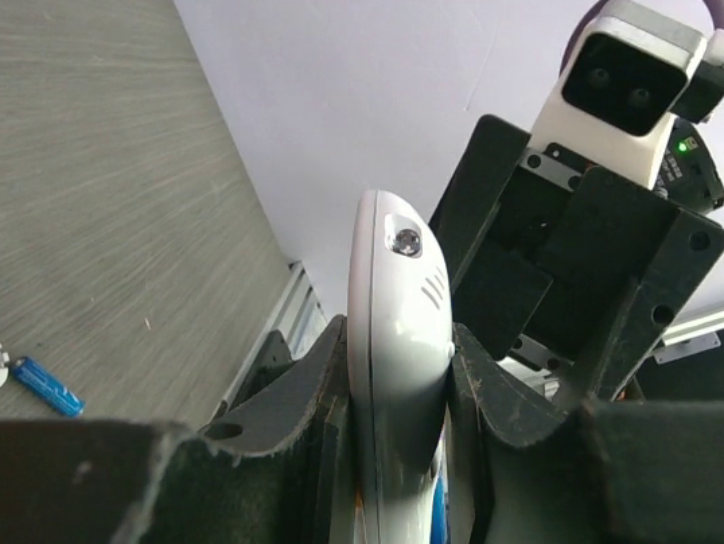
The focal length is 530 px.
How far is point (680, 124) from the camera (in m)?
0.275
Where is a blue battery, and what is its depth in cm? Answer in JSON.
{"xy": [27, 370], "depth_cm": 25.9}
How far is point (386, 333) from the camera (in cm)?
8.7
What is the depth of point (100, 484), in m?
0.031
